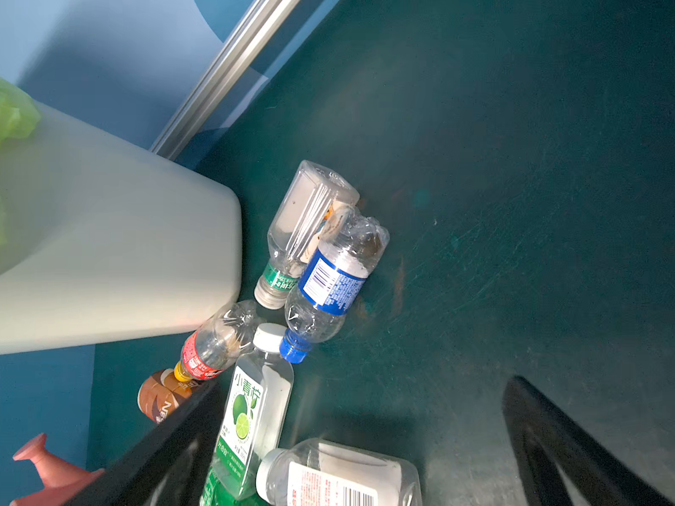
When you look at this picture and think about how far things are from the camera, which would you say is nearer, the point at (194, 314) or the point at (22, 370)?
the point at (194, 314)
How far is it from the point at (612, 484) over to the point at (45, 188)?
14.6 inches
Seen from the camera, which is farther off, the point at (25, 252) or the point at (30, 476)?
the point at (30, 476)
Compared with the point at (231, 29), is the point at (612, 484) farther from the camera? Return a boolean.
false
